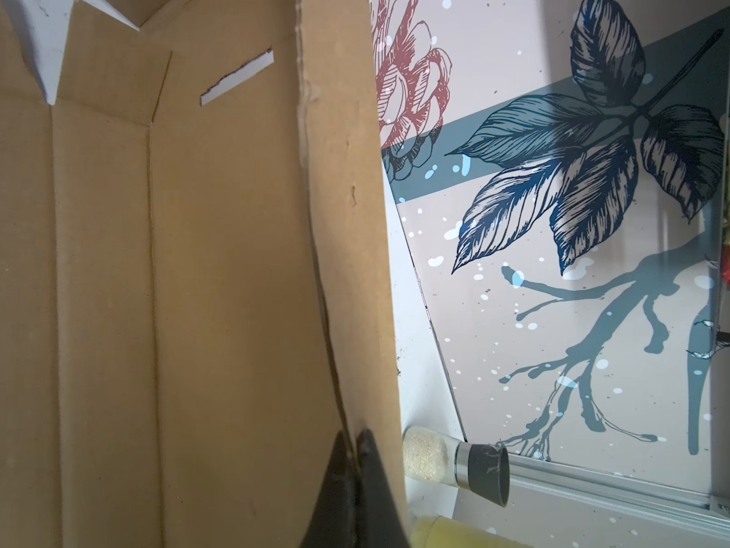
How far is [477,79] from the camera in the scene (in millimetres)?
412

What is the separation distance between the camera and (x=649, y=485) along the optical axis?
556 mm

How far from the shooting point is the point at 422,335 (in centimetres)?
52.8

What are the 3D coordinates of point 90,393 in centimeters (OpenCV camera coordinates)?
(-14.5, 5.9, 15.7)

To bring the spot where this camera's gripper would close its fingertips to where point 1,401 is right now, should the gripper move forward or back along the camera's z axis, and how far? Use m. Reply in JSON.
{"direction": "forward", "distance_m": 0.037}

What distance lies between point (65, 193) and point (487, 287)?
536 mm

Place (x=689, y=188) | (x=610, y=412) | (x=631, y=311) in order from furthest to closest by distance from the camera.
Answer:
(x=610, y=412), (x=631, y=311), (x=689, y=188)

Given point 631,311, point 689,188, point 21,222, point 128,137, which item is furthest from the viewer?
point 631,311

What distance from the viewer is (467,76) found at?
1.363ft

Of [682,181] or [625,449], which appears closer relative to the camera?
[682,181]

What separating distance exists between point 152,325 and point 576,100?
1.613 feet

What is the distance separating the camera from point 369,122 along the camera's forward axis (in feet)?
0.35

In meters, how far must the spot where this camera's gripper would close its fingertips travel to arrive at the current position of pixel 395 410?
0.02

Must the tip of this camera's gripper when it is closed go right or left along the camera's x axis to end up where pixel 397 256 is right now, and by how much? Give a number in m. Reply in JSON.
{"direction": "right", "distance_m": 0.053}

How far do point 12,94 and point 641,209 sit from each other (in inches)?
23.02

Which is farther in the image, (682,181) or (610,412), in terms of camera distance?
(610,412)

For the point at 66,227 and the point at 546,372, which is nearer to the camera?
the point at 66,227

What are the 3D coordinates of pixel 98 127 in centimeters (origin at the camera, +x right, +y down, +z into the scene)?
(-15.3, -7.9, 17.0)

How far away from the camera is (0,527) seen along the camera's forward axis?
0.13 metres

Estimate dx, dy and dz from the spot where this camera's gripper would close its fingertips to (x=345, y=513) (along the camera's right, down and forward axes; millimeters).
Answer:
(0, -3, -31)

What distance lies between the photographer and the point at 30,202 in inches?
5.68

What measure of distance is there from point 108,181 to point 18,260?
0.186 feet

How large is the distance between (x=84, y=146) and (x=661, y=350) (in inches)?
26.79

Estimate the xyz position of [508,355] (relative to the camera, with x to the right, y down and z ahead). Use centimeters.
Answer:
(26.4, 14.1, 58.1)

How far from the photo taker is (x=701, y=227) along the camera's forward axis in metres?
0.39

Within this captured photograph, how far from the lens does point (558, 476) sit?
62.4 centimetres

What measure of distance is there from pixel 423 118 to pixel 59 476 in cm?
49.9
